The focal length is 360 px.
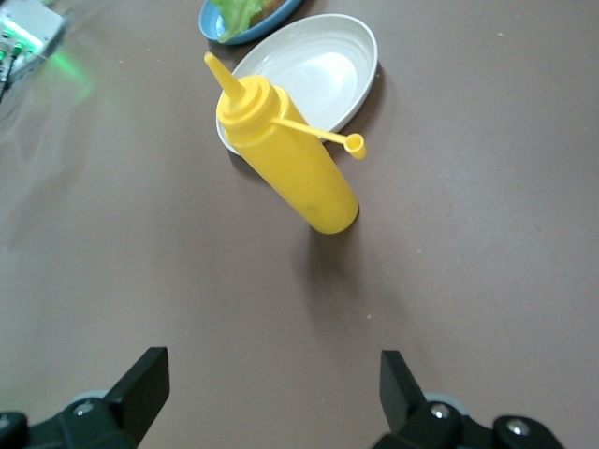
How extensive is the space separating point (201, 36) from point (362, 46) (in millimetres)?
326

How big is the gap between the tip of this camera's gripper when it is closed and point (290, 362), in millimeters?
137

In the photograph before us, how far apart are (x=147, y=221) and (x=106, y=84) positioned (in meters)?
0.39

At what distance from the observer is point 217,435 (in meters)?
0.29

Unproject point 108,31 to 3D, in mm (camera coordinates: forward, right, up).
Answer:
(789, -426, 429)

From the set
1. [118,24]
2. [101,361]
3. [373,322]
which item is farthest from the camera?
[118,24]

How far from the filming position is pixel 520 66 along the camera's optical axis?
30.8 cm

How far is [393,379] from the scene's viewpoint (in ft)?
0.41

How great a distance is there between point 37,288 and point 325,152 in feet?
1.55

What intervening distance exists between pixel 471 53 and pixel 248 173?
0.25m

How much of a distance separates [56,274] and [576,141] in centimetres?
59.7

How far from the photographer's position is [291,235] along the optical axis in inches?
13.51

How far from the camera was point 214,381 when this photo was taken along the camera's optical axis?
315mm

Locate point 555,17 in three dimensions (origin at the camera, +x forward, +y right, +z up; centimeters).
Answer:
(31.2, 22.0, 18.1)

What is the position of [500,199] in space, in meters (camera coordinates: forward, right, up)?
(0.271, 0.149, 0.020)

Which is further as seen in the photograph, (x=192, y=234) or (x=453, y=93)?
(x=192, y=234)

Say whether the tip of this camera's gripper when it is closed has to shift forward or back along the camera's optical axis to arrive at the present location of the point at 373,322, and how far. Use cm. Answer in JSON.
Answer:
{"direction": "forward", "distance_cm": 11.1}

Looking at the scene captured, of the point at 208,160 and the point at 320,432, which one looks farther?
the point at 208,160

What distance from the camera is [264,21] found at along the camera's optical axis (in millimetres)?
475

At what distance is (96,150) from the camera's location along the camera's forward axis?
585 mm

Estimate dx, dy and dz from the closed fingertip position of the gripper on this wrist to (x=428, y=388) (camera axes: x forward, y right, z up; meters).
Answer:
(0.076, 0.095, -0.049)

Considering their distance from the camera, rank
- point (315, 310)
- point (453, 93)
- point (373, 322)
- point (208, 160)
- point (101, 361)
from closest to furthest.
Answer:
1. point (373, 322)
2. point (315, 310)
3. point (453, 93)
4. point (101, 361)
5. point (208, 160)

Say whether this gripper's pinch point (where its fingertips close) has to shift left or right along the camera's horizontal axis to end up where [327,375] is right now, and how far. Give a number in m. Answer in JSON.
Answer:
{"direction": "right", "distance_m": 0.030}

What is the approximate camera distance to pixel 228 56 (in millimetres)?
524

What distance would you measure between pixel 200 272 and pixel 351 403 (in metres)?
0.20

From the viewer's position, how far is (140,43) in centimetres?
68.1
